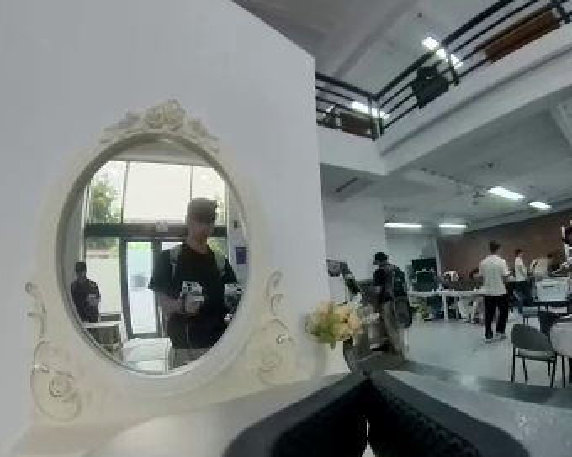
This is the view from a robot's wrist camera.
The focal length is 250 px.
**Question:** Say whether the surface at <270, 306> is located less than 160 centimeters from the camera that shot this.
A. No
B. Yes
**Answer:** B.

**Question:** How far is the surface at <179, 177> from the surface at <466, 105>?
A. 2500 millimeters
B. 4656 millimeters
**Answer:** A.

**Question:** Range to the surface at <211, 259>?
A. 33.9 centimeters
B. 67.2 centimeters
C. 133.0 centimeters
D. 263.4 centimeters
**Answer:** B.

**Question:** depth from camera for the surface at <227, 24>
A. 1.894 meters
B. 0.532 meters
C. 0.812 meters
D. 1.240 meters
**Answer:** C.

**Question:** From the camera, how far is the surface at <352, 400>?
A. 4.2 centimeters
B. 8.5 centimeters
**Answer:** B.

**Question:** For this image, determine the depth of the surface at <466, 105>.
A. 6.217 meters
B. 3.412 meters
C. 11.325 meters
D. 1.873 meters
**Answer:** D.

